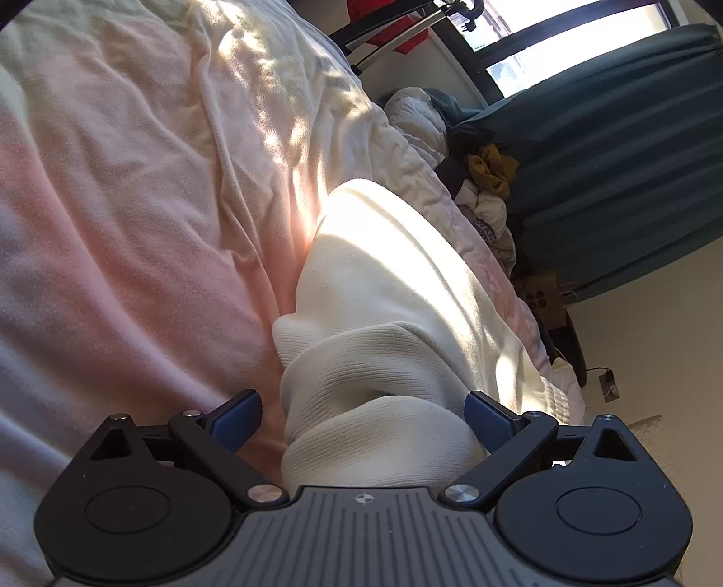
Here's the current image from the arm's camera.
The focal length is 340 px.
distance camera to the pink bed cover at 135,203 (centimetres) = 12.7
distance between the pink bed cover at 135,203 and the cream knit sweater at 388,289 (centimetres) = 13.5
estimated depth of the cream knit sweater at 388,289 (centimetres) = 16.8
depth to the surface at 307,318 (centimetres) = 16.6
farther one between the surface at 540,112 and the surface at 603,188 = surface at 603,188
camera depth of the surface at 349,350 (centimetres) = 13.2
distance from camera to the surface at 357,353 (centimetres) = 13.1
